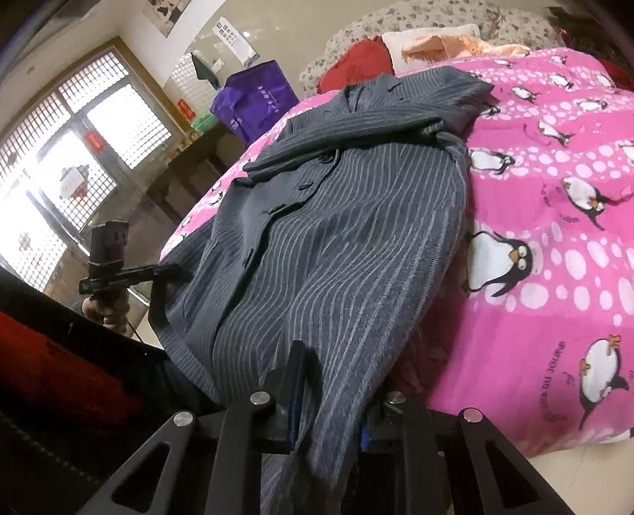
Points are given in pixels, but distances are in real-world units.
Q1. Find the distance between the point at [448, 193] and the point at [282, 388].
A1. 176 mm

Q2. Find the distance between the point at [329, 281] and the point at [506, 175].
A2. 185 mm

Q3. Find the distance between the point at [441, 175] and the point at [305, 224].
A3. 130 mm

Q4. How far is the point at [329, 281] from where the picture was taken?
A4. 146 mm

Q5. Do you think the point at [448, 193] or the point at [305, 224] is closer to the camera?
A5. the point at [448, 193]

